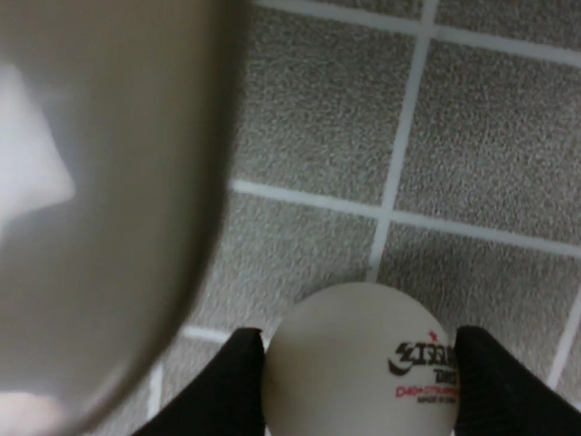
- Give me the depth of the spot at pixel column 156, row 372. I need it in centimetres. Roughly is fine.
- 14 cm
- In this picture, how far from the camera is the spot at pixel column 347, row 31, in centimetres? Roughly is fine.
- 11 cm
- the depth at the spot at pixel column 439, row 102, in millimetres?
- 112 mm
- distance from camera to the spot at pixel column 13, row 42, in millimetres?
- 120 mm
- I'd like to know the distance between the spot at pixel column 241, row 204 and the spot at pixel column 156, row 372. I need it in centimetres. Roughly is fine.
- 5 cm
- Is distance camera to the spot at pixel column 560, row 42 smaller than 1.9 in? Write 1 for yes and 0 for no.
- 0
